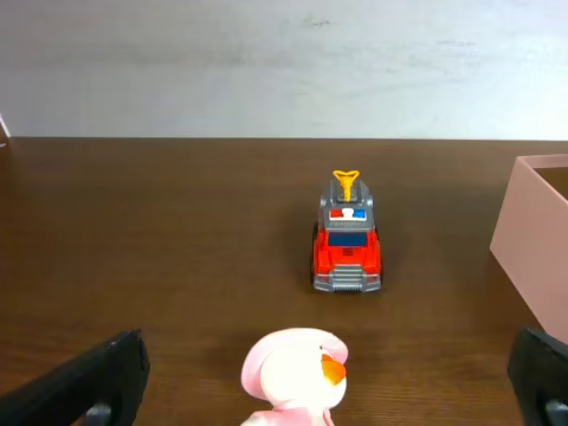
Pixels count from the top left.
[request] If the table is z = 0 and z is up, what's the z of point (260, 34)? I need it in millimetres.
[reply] It's 156 mm up.
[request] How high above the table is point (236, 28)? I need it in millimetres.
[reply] It's 165 mm up.
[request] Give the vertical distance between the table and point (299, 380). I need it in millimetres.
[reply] It's 42 mm up.
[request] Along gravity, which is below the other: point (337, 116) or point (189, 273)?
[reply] It's point (189, 273).
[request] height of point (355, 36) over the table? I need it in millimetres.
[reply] It's 152 mm up.
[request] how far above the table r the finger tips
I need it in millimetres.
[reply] I'd estimate 171 mm.
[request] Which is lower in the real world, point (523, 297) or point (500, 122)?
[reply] It's point (523, 297).
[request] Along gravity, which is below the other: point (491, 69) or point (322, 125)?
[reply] Point (322, 125) is lower.
